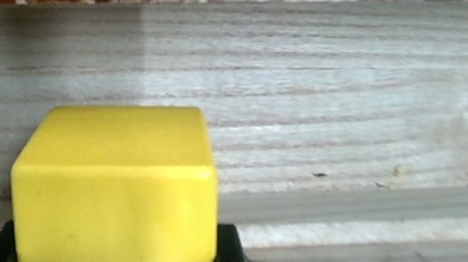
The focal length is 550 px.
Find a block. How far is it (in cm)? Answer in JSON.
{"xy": [114, 183], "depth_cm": 13.2}
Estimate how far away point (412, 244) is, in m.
0.206
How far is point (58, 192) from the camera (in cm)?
13.2
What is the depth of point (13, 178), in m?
0.133
